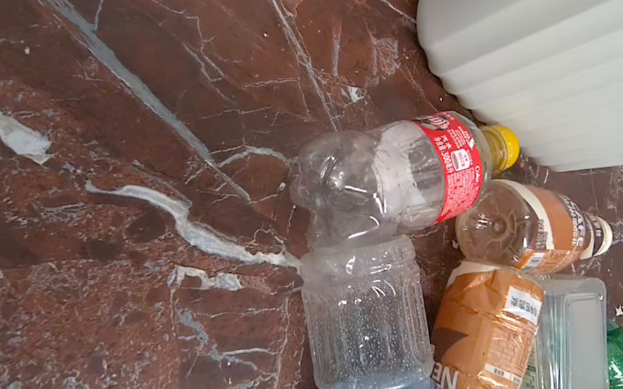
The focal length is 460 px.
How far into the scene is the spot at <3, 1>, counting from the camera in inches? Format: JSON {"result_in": 8.5}
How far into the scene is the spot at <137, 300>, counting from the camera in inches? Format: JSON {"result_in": 8.9}
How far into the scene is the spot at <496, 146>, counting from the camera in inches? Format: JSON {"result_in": 11.6}
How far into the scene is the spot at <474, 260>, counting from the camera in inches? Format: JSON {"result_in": 11.0}
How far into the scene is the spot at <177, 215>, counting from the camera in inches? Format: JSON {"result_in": 9.4}
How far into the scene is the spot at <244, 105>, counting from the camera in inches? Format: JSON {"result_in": 10.4}
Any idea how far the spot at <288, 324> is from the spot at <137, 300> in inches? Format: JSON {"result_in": 3.1}
